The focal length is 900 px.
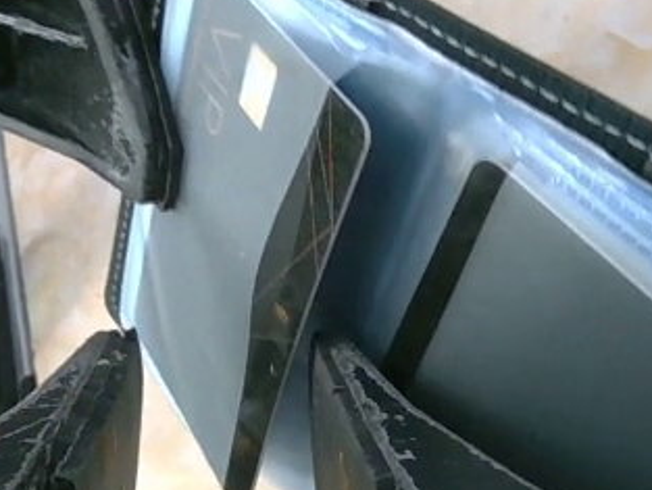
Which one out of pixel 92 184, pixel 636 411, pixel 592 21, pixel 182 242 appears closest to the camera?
pixel 636 411

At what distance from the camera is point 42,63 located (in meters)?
0.197

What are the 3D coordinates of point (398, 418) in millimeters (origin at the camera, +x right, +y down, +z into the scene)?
(8, 20, 104)

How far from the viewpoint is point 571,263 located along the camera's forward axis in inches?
4.12

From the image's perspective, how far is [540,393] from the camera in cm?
11.3

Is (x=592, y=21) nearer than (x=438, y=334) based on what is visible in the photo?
No

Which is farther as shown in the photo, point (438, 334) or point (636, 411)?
point (438, 334)

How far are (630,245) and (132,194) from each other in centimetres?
9.6

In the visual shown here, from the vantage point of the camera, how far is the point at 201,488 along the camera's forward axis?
0.342 metres

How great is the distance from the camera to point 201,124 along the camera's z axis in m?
0.154

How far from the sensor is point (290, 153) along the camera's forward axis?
0.133 meters

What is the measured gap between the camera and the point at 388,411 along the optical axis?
4.18 inches

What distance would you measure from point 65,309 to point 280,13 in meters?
0.380

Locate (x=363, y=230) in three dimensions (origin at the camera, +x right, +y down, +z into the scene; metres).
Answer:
(0.005, -0.002, 0.129)

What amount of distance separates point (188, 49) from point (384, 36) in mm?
47

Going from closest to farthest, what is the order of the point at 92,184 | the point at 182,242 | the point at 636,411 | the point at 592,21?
the point at 636,411 → the point at 182,242 → the point at 592,21 → the point at 92,184

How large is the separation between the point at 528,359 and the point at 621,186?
26mm

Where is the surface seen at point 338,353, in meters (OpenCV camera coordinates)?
(0.001, 0.015, 0.128)

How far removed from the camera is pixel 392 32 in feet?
0.390

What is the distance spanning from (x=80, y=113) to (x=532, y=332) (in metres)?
0.113

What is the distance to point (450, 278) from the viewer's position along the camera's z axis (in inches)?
4.78

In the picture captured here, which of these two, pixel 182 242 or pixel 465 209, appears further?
pixel 182 242

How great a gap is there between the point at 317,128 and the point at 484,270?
0.030 m
